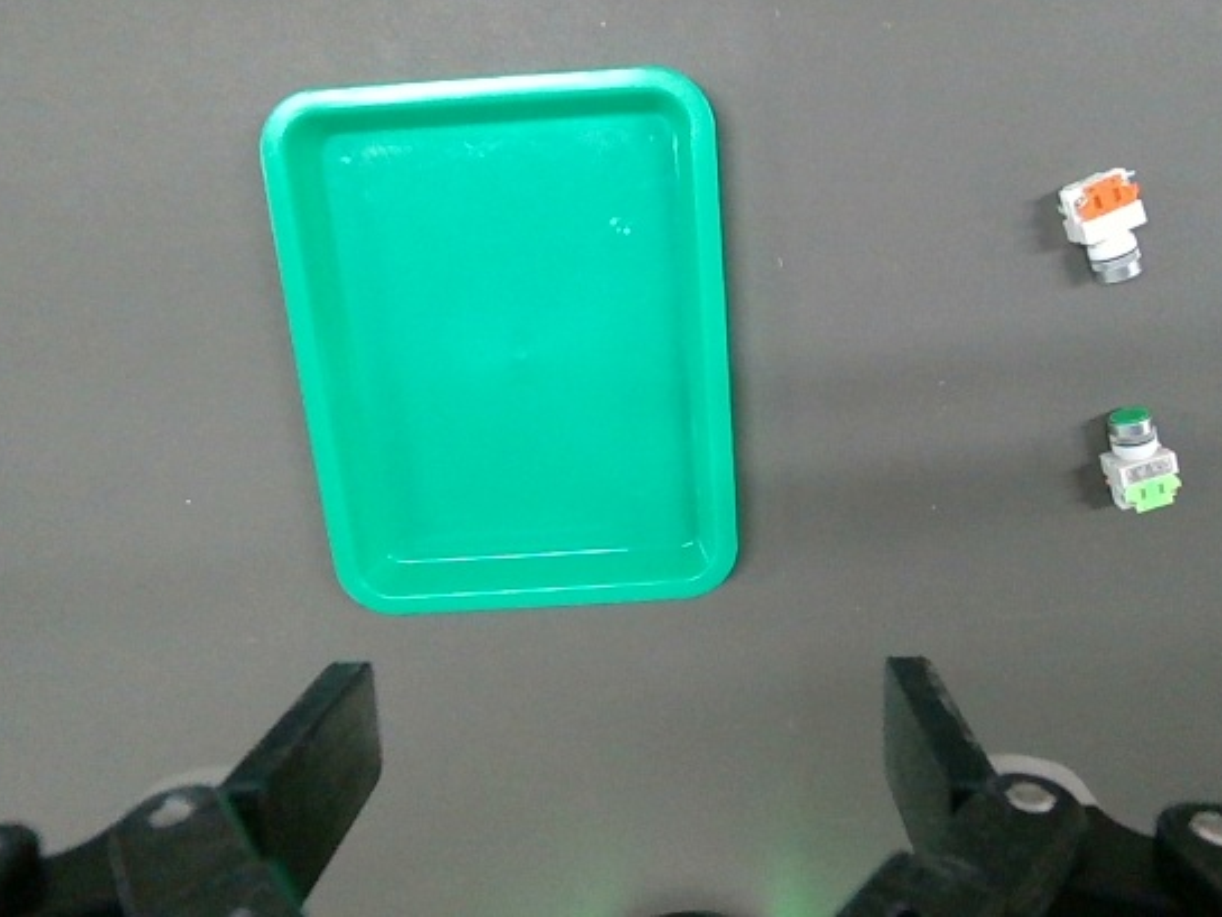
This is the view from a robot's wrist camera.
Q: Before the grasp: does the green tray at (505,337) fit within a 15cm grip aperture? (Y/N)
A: N
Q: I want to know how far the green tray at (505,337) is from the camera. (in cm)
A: 55.4cm
